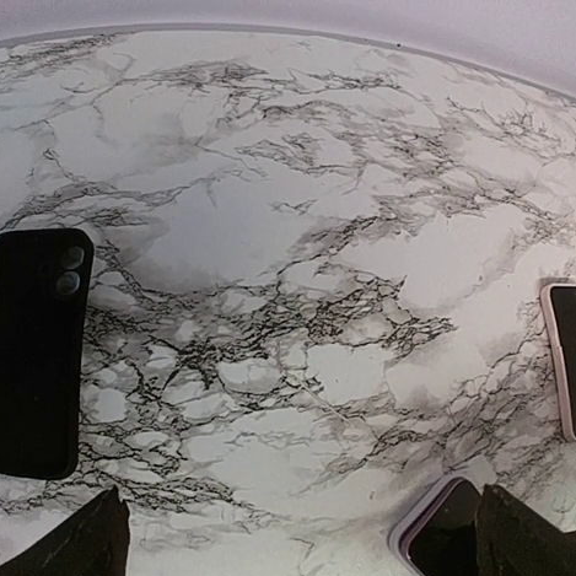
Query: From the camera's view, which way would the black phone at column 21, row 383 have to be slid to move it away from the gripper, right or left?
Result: Left
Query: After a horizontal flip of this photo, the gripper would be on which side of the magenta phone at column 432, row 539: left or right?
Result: Right
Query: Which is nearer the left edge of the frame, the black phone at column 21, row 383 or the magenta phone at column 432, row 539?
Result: The black phone
